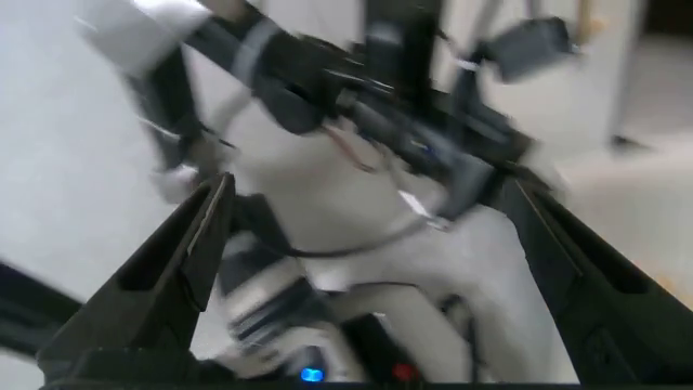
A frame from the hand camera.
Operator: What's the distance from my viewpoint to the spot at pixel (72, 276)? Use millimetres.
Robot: I'd estimate 769 mm.
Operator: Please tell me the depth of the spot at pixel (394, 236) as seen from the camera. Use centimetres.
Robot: It's about 108.7 cm away.
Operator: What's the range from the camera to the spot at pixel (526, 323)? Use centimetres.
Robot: 80.2 cm.
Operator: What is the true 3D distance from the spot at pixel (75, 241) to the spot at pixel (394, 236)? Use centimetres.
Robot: Just about 79.6 cm.
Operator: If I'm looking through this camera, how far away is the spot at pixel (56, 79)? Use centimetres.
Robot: The spot at pixel (56, 79) sits about 60.5 cm away.
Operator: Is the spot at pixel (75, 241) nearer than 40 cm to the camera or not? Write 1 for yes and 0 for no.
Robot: 0
